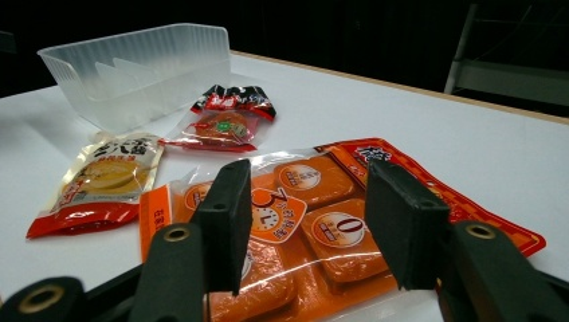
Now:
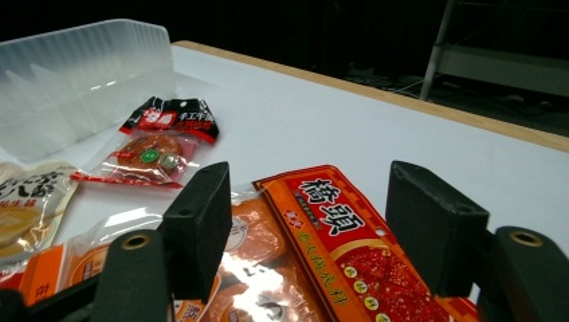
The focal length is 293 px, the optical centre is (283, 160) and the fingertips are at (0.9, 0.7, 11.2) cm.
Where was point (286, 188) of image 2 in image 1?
[345, 151]
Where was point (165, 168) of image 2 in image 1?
[237, 136]
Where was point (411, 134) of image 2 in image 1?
[447, 117]
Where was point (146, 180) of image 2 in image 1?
[223, 144]
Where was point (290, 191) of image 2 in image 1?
[349, 153]
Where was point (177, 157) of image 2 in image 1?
[245, 129]
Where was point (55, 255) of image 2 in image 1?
[162, 192]
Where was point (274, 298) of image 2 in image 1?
[354, 216]
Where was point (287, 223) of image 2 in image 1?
[352, 172]
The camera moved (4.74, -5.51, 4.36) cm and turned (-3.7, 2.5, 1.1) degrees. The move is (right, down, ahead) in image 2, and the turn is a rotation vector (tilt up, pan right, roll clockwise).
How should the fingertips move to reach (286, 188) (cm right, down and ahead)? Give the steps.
Same point in image 1: (345, 151)
Lens distortion: small
Without the rotation = (345, 151) rotated by (3.7, -2.5, -1.1) degrees = (332, 131)
Disparity in y = 131 - 188 = -57 px
Pixels from centre = 131 - 160 = -29 px
Depth = (focal length * move down - pixels from centre * move ahead) / disparity = (293 * (-5.51) - (-29) * 4.36) / (-57) = (-1614.43 - (-126.44)) / (-57) = -1487.99 / (-57) = 26.1 cm
Right of the camera = (x - centre x) * depth / focal length = (286 - 283) * 26.1 / 293 = 0.3 cm
Down from the camera = (y - centre y) * depth / focal length = (188 - 160) * 26.1 / 293 = 2.5 cm
From the fingertips = (right, down, depth) - fingertips = (0.3, 2.5, 26.1) - (0.9, 0.7, 11.2) = (-0.6, 1.8, 14.9) cm
Would closing now pinch that exact spot? no
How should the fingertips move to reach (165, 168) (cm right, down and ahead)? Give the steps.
Same point in image 1: (237, 136)
Lens distortion: small
Without the rotation = (237, 136) rotated by (3.7, -2.5, -1.1) degrees = (223, 118)
Disparity in x = 223 - 165 = 58 px
Pixels from centre = 223 - 283 = -60 px
Depth = (focal length * move right - pixels from centre * move ahead) / disparity = (293 * 4.74 - (-60) * 4.36) / 58 = (1388.82 - (-261.6)) / 58 = 1650.42 / 58 = 28.5 cm
Right of the camera = (x - centre x) * depth / focal length = (165 - 283) * 28.5 / 293 = -11.5 cm
Down from the camera = (y - centre y) * depth / focal length = (168 - 160) * 28.5 / 293 = 0.8 cm
From the fingertips = (right, down, depth) - fingertips = (-11.5, 0.8, 28.5) - (0.9, 0.7, 11.2) = (-12.4, 0.1, 17.3) cm
Would closing now pinch that exact spot? no
